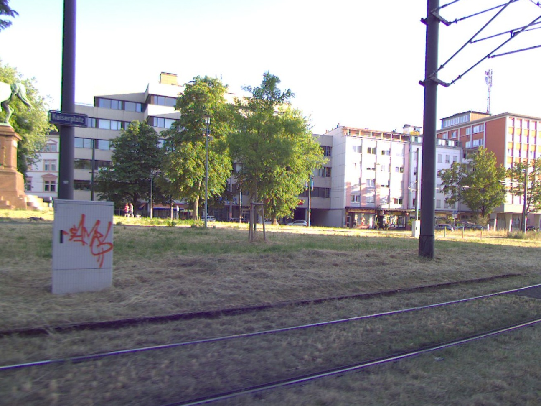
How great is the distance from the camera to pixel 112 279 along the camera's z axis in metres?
6.56

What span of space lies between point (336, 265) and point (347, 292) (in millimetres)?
1879

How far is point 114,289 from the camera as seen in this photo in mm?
6103

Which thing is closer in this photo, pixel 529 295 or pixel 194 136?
pixel 529 295

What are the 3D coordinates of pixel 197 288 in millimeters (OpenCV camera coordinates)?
(-1135, 1277, 6332)

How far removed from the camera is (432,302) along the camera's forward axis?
694cm

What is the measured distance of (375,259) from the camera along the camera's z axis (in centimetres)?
1021

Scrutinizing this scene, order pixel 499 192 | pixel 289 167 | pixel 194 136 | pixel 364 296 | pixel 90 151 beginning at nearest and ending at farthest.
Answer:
pixel 364 296 → pixel 194 136 → pixel 289 167 → pixel 499 192 → pixel 90 151

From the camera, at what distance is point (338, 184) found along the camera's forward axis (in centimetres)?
7747

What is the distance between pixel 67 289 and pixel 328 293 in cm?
415

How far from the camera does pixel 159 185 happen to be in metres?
56.2

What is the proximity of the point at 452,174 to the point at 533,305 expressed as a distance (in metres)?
72.3

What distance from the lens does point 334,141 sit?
262ft

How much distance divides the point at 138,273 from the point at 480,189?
78.6 metres

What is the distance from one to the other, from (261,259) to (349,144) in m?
70.3

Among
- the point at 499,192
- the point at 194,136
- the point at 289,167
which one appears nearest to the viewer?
the point at 194,136

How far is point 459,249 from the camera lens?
45.5ft

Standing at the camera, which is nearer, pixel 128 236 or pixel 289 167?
pixel 128 236

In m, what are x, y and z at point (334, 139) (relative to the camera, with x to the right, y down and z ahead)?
(12.31, -11.79, 80.17)

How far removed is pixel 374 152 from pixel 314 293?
2950 inches

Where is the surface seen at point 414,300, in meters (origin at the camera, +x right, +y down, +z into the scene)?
(2.52, 1.65, 7.18)

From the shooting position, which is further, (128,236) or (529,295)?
(128,236)

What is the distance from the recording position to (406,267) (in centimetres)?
945
